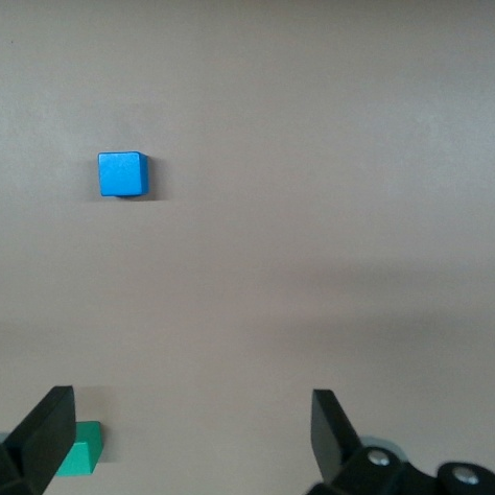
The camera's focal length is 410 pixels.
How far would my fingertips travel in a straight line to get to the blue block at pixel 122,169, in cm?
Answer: 34.7 centimeters
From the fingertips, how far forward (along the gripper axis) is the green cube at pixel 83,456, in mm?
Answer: 331 millimeters
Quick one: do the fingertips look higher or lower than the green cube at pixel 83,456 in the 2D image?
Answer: higher
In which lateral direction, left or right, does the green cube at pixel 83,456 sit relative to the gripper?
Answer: left
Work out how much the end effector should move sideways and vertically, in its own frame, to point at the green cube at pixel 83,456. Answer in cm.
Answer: left by 16.9 centimeters; down by 24.5 centimeters
